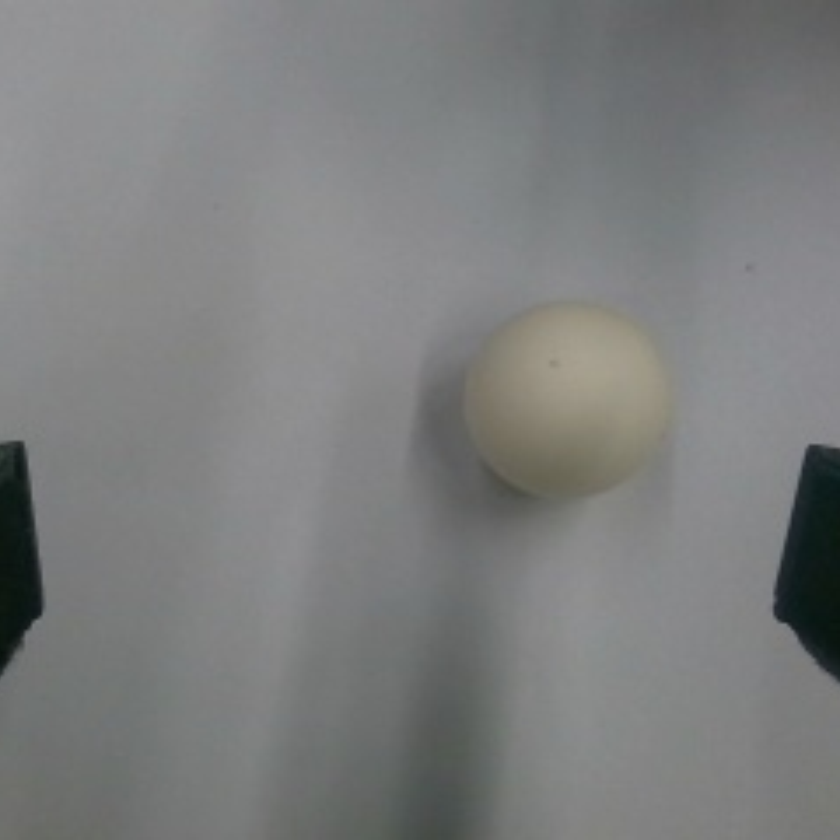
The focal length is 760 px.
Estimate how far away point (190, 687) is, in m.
0.156
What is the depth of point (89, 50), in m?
0.219
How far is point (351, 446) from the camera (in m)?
0.173
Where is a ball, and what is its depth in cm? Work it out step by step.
Location: (565, 400)
Edges: (474, 447), (659, 355)
Size in the image = √((659 - 474)² + (447 - 355)²) = 207 px
Real size ≈ 3.8 cm
Depth = focal length × real size / size in the image = 760 × 3.8 / 207 = 14.0 cm
